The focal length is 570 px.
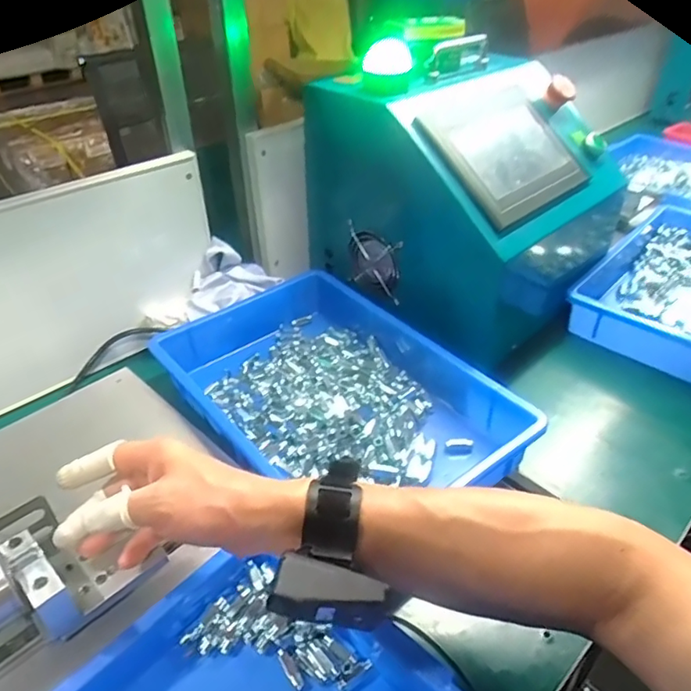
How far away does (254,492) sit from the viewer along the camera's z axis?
1.198 ft

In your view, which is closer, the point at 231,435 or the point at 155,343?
the point at 231,435

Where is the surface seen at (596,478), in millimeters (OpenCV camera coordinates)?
(244, 130, 550)

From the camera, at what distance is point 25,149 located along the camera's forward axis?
2.099 meters

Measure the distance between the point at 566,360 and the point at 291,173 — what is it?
42.1cm

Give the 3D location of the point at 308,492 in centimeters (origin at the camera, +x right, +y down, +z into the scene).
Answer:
(-2.4, 9.7, 37.1)

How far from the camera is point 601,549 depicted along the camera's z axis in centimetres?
33.3

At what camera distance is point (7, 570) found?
1.166 feet

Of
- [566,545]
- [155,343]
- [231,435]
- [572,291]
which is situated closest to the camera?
[566,545]

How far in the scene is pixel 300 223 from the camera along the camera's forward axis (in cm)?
77.5

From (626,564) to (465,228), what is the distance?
352 millimetres

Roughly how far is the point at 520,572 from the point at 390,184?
1.397 feet

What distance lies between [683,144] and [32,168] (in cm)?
212.2

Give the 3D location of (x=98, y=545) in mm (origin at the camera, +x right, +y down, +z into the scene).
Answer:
(-174, 141, 398)

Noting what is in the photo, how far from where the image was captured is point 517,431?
556 millimetres

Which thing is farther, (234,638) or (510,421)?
(510,421)

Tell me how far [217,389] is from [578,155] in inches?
19.88

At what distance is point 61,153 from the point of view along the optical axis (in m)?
2.150

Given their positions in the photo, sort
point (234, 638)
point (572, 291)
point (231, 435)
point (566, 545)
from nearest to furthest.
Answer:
point (566, 545) → point (234, 638) → point (231, 435) → point (572, 291)

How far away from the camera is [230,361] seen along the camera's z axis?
69.0 cm

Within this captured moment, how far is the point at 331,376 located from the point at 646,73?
3.762 feet

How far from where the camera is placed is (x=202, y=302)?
2.302 ft

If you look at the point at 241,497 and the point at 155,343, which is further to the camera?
the point at 155,343
